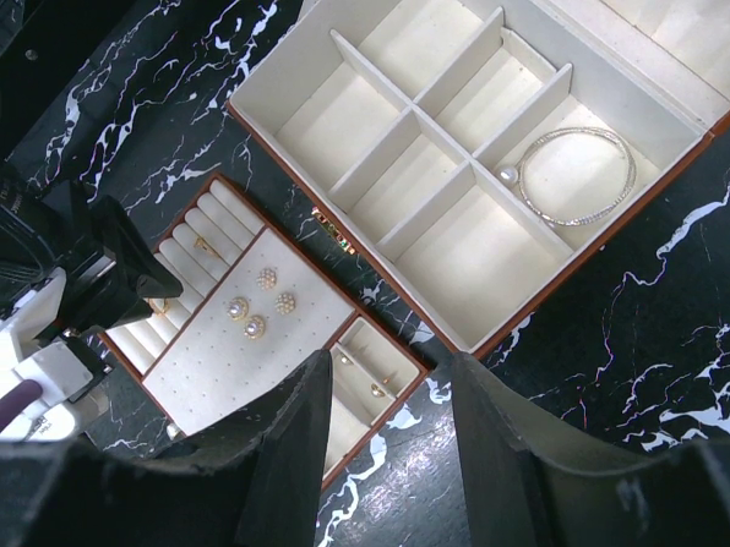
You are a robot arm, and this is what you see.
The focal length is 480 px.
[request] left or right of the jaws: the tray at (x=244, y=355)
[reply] Left.
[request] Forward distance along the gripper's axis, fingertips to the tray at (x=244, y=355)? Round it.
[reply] 4 inches.
